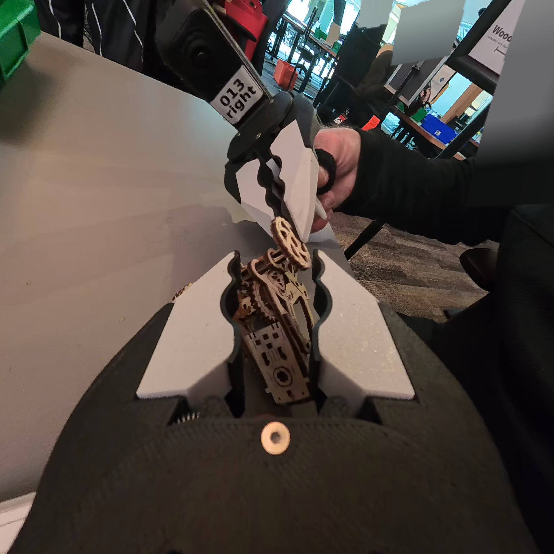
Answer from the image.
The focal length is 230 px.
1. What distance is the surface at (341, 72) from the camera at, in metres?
2.086 m
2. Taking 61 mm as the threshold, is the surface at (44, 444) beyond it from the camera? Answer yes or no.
yes
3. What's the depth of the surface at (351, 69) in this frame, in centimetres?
209.2 cm
